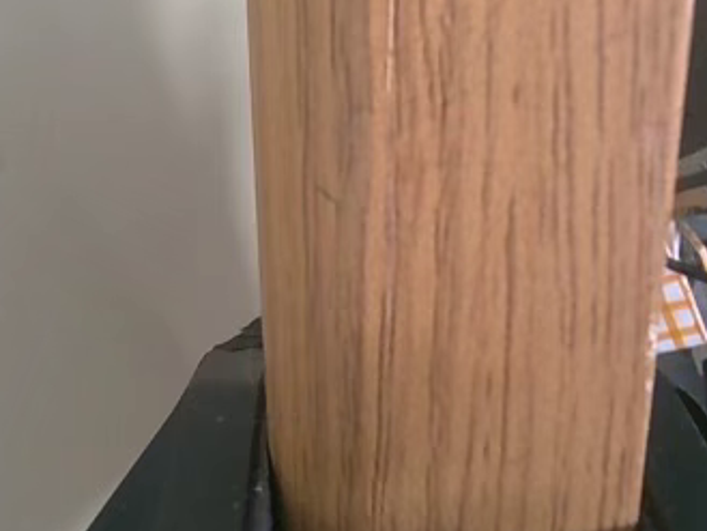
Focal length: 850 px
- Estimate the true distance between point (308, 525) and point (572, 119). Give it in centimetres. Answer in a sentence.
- The estimated distance from point (572, 119) to point (308, 525) is 3.5 cm.
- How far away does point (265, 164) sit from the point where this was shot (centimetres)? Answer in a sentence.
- From the viewpoint of this photo, point (265, 164) is 6.2 cm away.
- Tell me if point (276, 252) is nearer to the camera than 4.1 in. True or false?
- True.
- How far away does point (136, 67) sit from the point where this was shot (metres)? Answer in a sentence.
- From the viewpoint of this photo, point (136, 67) is 0.188 m away.
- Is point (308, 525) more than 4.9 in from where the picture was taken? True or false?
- False.
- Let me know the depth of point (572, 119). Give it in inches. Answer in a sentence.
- From where the picture was taken, point (572, 119) is about 2.2 in away.
